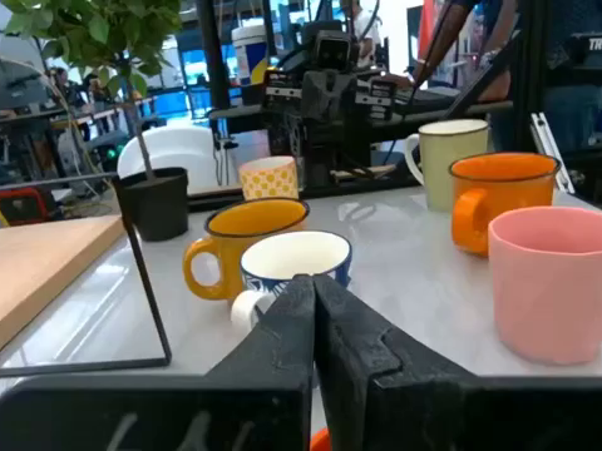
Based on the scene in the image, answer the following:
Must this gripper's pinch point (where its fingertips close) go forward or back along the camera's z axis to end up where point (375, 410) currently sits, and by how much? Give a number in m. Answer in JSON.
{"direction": "back", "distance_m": 0.050}

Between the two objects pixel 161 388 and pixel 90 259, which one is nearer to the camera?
pixel 161 388

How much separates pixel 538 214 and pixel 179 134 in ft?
4.183

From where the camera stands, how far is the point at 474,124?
24.88 inches

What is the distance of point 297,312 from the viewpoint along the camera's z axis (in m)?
0.082

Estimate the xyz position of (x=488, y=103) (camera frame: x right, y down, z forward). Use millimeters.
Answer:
(356, -233, 795)

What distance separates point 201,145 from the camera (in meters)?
1.413

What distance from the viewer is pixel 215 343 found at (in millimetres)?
374

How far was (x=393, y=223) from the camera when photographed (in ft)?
1.906

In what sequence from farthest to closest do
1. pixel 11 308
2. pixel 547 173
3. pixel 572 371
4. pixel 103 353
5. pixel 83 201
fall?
1. pixel 83 201
2. pixel 547 173
3. pixel 103 353
4. pixel 572 371
5. pixel 11 308

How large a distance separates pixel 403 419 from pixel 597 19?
3.101 ft

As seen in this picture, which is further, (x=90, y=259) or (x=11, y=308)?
(x=90, y=259)

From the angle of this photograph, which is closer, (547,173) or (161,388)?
(161,388)

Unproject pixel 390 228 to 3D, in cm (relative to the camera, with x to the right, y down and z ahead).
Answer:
(12.1, 0.4, 56.3)

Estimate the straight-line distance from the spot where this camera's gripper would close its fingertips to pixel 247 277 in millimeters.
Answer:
163

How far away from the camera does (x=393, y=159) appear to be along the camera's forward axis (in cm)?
94.2

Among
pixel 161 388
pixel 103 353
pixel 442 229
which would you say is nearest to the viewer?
pixel 161 388

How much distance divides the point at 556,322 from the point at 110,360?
374 mm

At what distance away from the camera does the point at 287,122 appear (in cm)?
73.0

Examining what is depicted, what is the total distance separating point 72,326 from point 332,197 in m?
0.473

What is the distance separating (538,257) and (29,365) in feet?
1.487

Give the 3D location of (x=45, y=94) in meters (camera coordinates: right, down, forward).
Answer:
(-2.968, -1.525, 4.519)

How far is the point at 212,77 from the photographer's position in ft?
3.725

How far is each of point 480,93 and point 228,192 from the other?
1.674 ft

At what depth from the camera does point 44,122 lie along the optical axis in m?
4.279

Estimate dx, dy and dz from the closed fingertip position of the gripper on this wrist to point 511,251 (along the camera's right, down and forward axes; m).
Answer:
(0.144, -0.002, 0.184)

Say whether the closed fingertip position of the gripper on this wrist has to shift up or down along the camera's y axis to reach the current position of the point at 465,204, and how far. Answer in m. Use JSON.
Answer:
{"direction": "up", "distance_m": 0.042}
